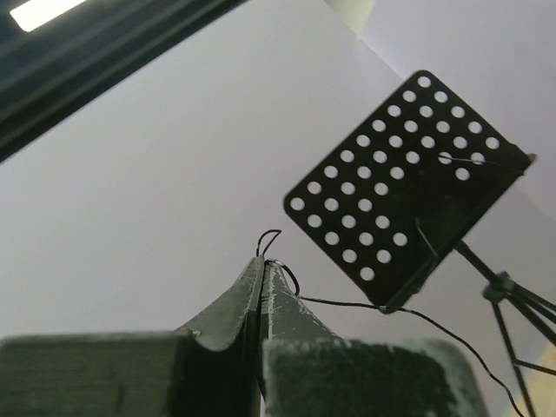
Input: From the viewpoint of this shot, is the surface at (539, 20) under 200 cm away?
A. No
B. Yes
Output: B. Yes
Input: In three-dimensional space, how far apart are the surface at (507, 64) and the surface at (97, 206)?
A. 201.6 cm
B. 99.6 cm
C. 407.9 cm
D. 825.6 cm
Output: B. 99.6 cm
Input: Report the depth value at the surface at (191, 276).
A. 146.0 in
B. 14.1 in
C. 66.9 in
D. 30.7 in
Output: D. 30.7 in
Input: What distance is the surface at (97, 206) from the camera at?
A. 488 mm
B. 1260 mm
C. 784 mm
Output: C. 784 mm
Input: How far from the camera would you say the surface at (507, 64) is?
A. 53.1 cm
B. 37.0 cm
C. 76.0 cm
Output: C. 76.0 cm
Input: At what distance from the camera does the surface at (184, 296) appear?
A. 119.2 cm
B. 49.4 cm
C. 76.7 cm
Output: C. 76.7 cm
